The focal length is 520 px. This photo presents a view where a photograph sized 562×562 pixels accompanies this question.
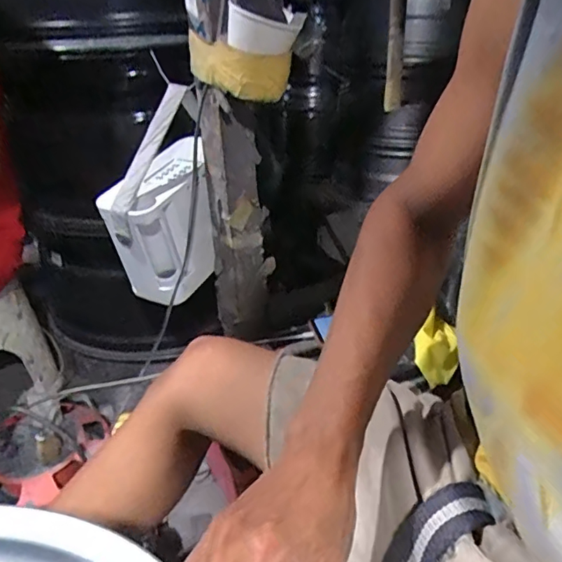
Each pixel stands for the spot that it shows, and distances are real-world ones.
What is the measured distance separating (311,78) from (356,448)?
111.7 centimetres

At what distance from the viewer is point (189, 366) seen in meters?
0.566

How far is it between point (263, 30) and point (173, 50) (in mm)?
223

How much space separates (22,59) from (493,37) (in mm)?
653

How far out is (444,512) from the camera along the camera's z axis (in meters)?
0.345

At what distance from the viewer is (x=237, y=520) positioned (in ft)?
0.999

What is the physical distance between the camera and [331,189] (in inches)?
54.26

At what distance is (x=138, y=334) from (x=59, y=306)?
0.552 feet

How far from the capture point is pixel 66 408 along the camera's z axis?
0.814 m

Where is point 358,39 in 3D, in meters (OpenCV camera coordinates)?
(0.194, -0.601, 1.295)

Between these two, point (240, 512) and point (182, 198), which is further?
point (182, 198)

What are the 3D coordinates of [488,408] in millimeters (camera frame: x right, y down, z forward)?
(120, 73, 300)

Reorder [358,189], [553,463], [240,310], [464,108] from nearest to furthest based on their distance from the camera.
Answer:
1. [553,463]
2. [464,108]
3. [240,310]
4. [358,189]

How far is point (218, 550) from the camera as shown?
0.966 ft

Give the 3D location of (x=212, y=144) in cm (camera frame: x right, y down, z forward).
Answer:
(-8.8, -17.7, 67.6)

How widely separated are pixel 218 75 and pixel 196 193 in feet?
0.514

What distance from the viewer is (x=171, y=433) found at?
22.16 inches

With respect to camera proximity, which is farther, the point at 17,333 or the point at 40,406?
the point at 17,333

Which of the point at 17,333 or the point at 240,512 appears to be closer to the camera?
the point at 240,512

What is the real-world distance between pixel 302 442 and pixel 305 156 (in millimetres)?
1164

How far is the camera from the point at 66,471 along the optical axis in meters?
0.710

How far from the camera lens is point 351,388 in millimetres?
366

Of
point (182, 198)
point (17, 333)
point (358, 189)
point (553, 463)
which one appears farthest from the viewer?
point (358, 189)
